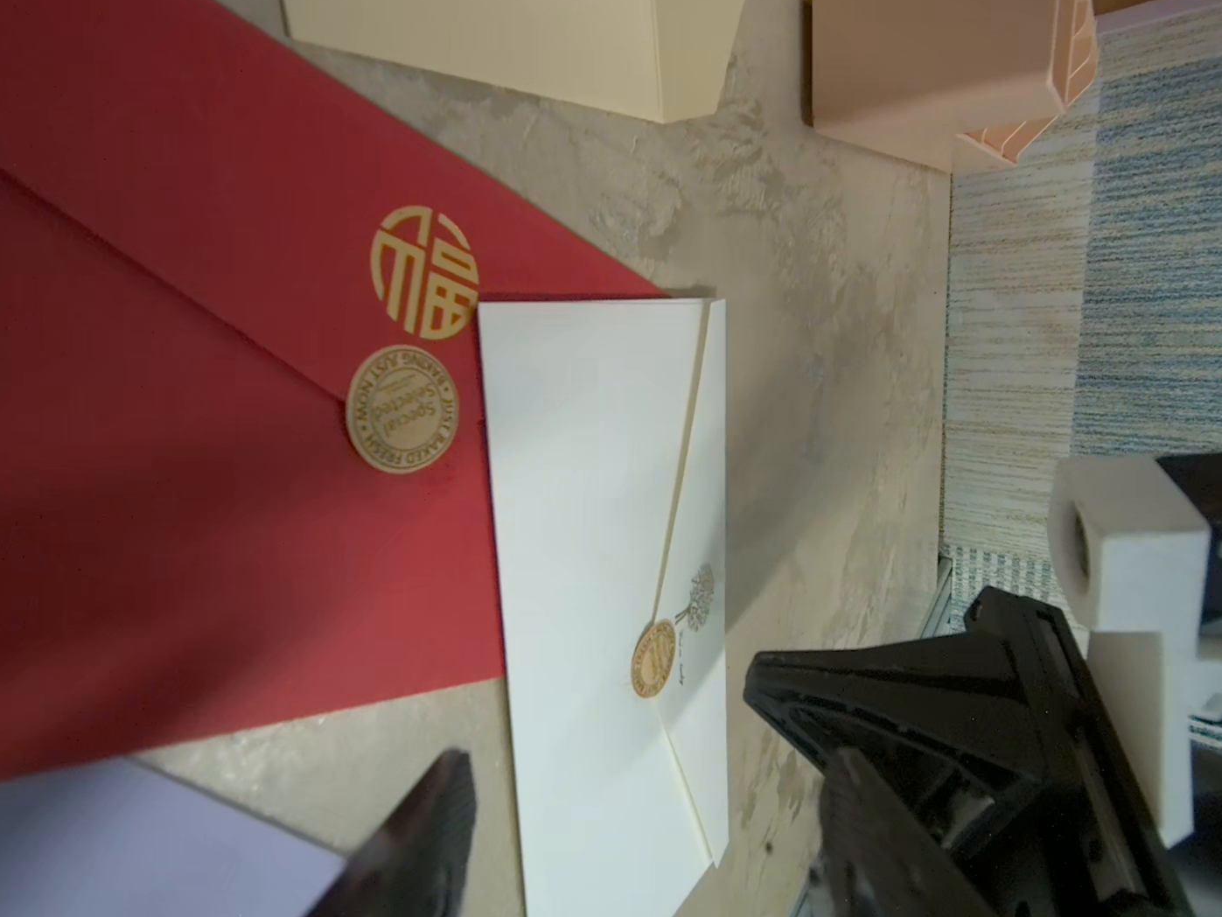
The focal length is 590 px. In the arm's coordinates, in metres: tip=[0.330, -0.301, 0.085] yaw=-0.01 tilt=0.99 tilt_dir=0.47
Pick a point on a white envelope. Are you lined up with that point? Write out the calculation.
White envelope: pixel (604, 377)
Spot straight below the gripper: (430, 674)
Gap right in the image ~ 0.055 m
Gap up in the image ~ 0.065 m
Image right, in the arm's axes = (cos(yaw), sin(yaw)) = (cos(-0.01), sin(-0.01)) = (1.000, -0.010)
Image up, in the arm's axes = (-sin(yaw), cos(yaw)) = (0.010, 1.000)
Move = gap right * image right + gap up * image up = 0.055 * (1.000, -0.010) + 0.065 * (0.010, 1.000) = (0.056, 0.064) m
Target = tip + move = (0.330, -0.301) + (0.056, 0.064) = (0.386, -0.237) m
Length of the move = sqrt(0.056**2 + 0.064**2) = 0.085 m
Lined up (within 0.02 m)? 0.085 >= 0.02, so no
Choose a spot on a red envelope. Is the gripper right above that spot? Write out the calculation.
Red envelope: pixel (137, 563)
Spot straight below the gripper: (430, 674)
Gap right in the image ~ -0.049 m
Gap up in the image ~ 0.035 m
Image right, in the arm's axes = (cos(yaw), sin(yaw)) = (cos(-0.01), sin(-0.01)) = (1.000, -0.010)
Image up, in the arm's axes = (-sin(yaw), cos(yaw)) = (0.010, 1.000)
Move = gap right * image right + gap up * image up = -0.049 * (1.000, -0.010) + 0.035 * (0.010, 1.000) = (-0.049, 0.035) m
Target = tip + move = (0.330, -0.301) + (-0.049, 0.035) = (0.281, -0.266) m
Length of the move = sqrt((-0.049)**2 + 0.035**2) = 0.060 m
Lined up (within 0.02 m)? 0.060 >= 0.02, so no
